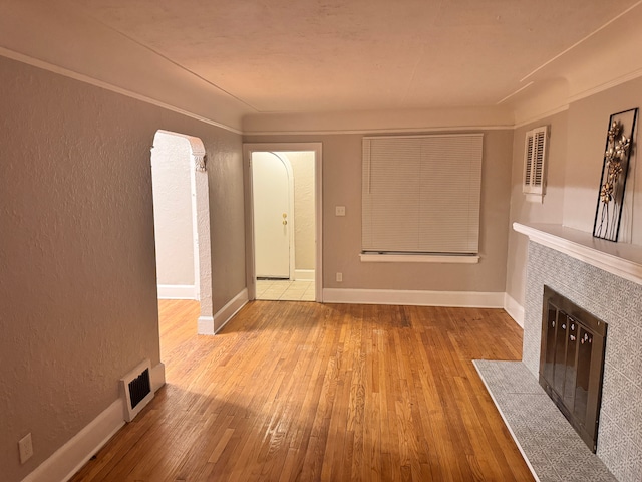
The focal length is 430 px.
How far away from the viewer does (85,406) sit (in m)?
2.45

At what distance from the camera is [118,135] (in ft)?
8.81

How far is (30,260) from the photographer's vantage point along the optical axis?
6.63 feet

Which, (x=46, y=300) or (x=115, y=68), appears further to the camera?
(x=115, y=68)

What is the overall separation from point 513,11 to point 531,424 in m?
2.38

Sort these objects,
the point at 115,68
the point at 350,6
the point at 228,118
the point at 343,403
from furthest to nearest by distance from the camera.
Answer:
the point at 228,118
the point at 343,403
the point at 115,68
the point at 350,6

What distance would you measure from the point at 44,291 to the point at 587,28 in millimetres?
3059

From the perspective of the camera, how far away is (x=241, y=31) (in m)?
2.27

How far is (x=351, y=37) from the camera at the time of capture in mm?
2367

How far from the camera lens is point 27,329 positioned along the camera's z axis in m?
2.02

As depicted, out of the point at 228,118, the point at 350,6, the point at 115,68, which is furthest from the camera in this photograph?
the point at 228,118

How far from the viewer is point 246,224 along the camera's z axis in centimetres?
544

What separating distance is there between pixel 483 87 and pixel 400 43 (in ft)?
5.27

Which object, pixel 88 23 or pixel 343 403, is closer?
pixel 88 23

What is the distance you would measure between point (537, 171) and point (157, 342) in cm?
374

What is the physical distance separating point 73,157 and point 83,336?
99 centimetres

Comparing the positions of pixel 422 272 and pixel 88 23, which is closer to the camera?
pixel 88 23

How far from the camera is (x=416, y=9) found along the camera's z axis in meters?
1.97

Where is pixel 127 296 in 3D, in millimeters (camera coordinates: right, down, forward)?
(-1271, 366, 2840)

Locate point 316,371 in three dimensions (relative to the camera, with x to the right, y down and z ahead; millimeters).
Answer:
(-37, 1077, 3578)

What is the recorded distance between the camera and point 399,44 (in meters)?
2.50

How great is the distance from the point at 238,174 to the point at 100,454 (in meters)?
3.39

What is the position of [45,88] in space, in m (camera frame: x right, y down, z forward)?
(-1.32, -0.73, 2.07)
